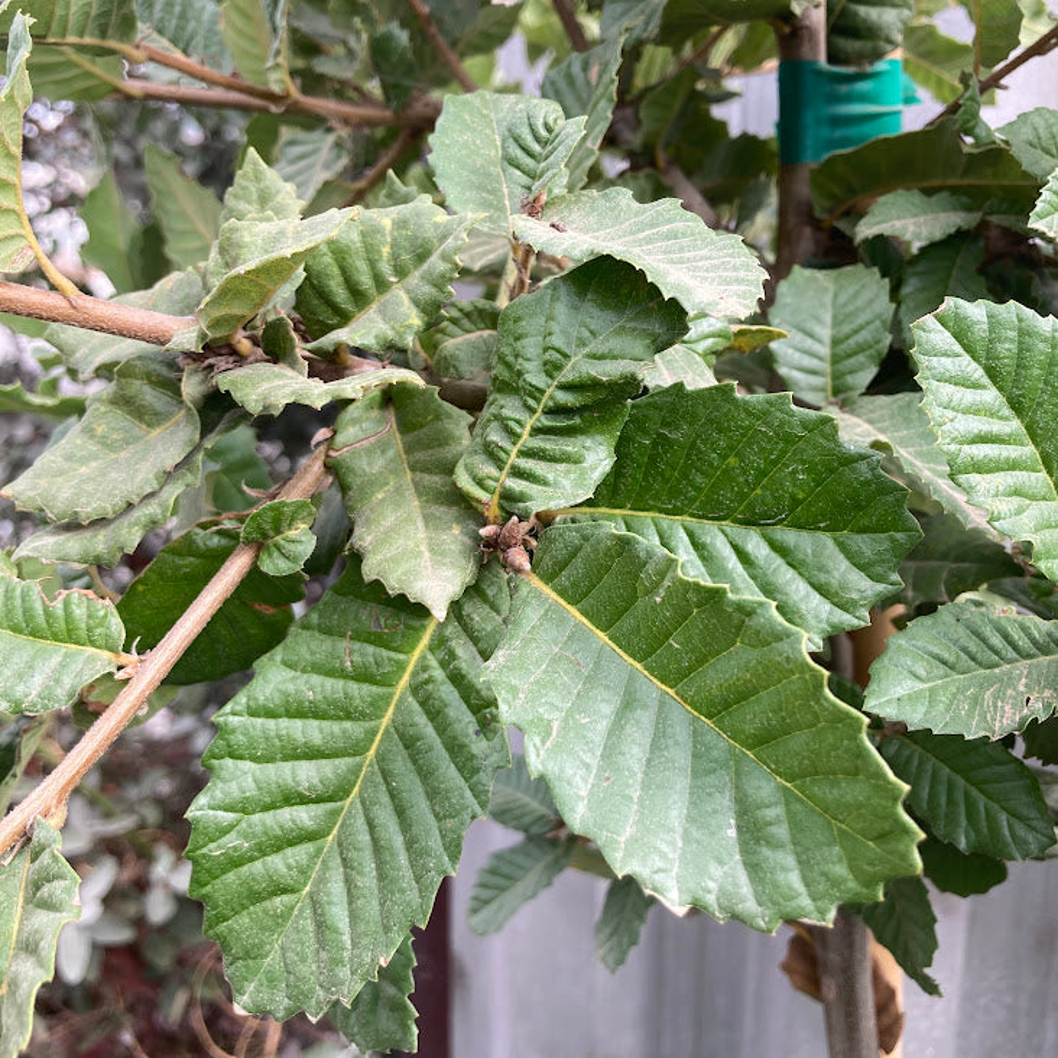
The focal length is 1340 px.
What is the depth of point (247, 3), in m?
0.385
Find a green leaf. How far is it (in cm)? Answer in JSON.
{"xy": [344, 791], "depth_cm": 25.5}
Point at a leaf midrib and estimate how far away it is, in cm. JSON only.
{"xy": [353, 791], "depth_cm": 25.6}
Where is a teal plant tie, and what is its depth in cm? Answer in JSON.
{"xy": [836, 107], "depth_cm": 34.3}
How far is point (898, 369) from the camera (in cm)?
34.2
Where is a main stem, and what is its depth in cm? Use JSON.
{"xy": [798, 174], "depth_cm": 35.1}
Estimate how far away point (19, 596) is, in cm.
25.3
